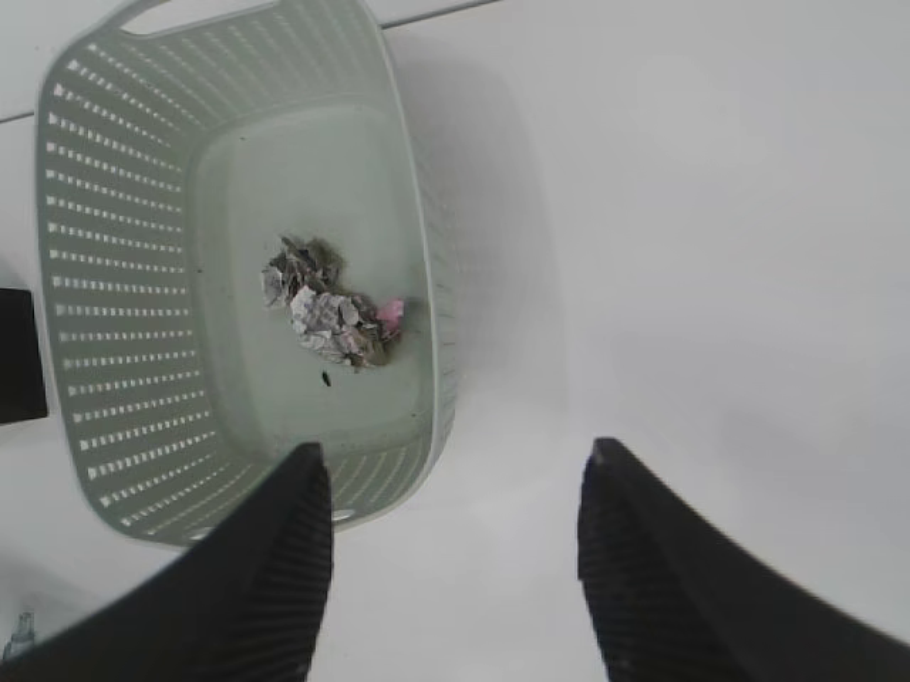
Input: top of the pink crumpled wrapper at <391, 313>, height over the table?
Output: 2.2 cm.
